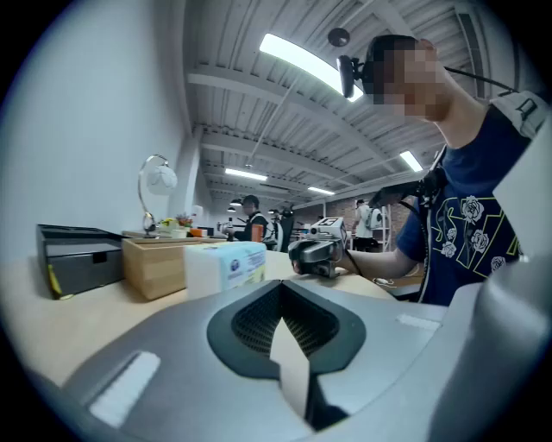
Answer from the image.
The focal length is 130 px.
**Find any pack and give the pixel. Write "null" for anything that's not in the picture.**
(226, 265)

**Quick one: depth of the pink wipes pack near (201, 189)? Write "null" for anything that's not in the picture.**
null

